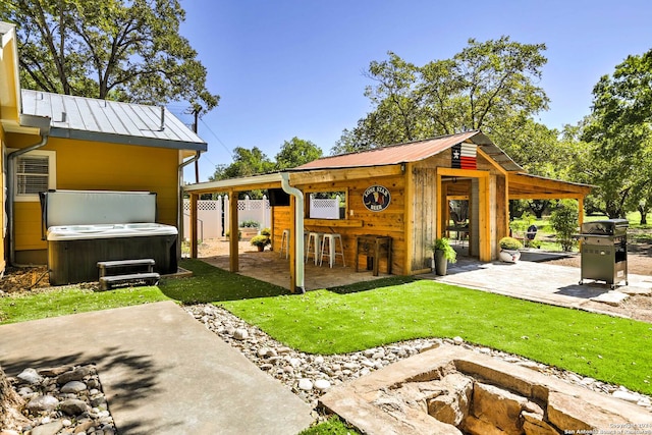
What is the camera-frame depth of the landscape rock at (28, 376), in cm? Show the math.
Opposite edges: (18, 373), (41, 382)
Physical size across the line of sight ≈ 18.1 cm
Apparent size = √((41 − 18)² + (382 − 373)²) = 25 px
Focal length ≈ 360 px
Depth = focal length × physical size / apparent size = 360 × 18.1 / 25 = 260.6 cm
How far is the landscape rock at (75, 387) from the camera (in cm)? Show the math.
Opposite edges: (61, 387), (86, 388)
Physical size across the line of sight ≈ 18.5 cm
Apparent size = √((86 − 61)² + (388 − 387)²) = 25 px
Depth = focal length × physical size / apparent size = 360 × 18.5 / 25 = 266.4 cm
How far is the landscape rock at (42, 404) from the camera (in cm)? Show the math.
Opposite edges: (26, 405), (59, 403)
Physical size across the line of sight ≈ 22.0 cm
Apparent size = √((59 − 26)² + (405 − 403)²) = 33 px
Depth = focal length × physical size / apparent size = 360 × 22.0 / 33 = 240.0 cm
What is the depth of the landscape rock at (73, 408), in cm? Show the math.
Opposite edges: (58, 407), (88, 407)
Physical size across the line of sight ≈ 19.3 cm
Apparent size = 88 − 58 = 30 px
Depth = focal length × physical size / apparent size = 360 × 19.3 / 30 = 231.6 cm
